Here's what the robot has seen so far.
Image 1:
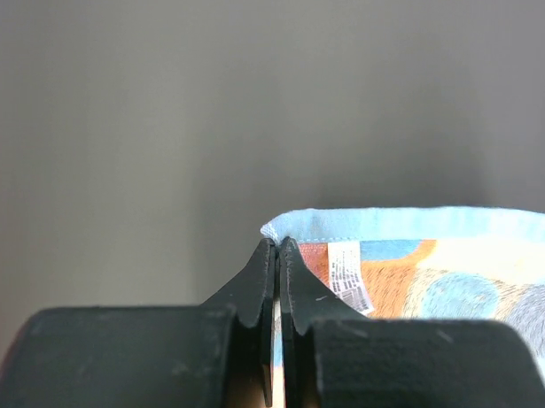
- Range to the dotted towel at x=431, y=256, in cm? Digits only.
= 17.7
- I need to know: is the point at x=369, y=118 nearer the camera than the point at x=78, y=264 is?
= No.
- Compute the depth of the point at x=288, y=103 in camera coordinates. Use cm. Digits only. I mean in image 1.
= 28.8
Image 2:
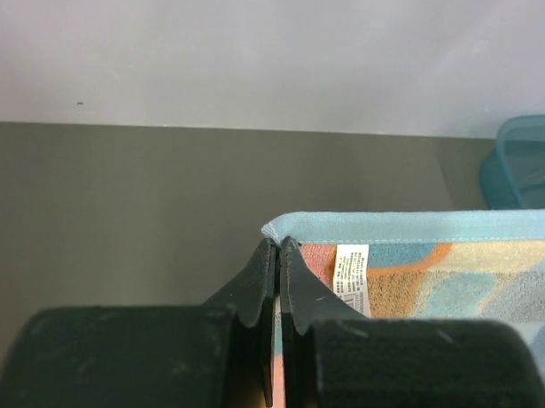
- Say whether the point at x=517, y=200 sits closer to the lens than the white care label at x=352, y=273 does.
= No.
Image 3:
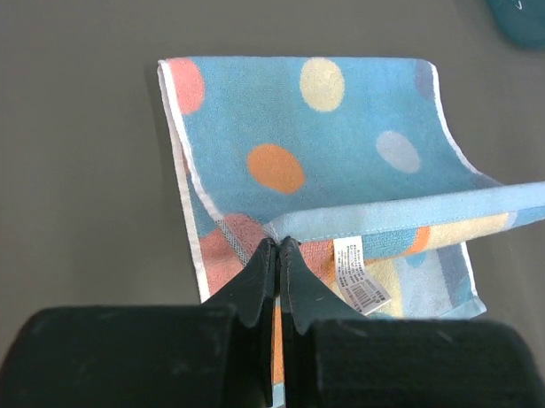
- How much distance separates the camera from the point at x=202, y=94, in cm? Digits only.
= 24.8
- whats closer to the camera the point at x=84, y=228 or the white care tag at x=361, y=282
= white care tag at x=361, y=282
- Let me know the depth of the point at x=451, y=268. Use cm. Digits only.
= 32.0
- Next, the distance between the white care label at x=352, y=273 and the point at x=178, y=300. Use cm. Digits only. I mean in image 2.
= 24.7
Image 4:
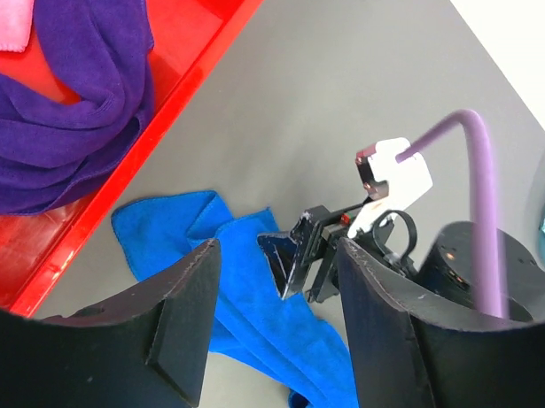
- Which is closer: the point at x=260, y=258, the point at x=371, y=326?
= point at x=371, y=326
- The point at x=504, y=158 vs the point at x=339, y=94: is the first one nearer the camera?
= No.
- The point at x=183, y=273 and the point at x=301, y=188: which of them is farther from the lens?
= point at x=301, y=188
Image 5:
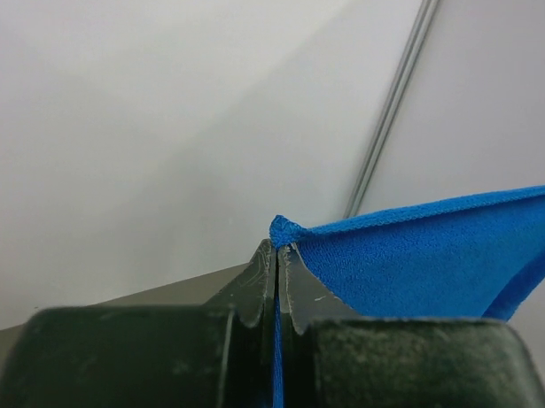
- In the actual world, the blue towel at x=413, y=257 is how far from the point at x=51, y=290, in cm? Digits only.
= 75.5
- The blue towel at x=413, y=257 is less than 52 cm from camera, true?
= Yes.
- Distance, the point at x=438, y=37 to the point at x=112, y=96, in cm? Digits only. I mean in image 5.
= 71.8
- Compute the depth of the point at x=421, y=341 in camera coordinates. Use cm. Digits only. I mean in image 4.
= 6.2
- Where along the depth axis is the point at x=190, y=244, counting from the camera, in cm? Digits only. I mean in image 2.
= 38.7
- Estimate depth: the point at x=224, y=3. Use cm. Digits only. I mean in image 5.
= 57.6
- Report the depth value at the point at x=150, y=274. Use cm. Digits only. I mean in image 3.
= 22.4
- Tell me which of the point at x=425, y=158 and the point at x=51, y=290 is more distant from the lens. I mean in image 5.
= point at x=425, y=158
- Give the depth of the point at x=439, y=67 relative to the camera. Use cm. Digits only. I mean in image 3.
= 36.7
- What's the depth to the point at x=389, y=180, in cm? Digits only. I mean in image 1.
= 29.2
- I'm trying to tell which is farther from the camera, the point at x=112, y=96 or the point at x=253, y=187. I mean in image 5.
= point at x=253, y=187
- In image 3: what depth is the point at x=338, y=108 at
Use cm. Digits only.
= 29.5
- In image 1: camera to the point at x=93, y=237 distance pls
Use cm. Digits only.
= 25.2
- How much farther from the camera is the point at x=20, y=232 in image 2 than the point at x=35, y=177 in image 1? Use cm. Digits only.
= 10.3
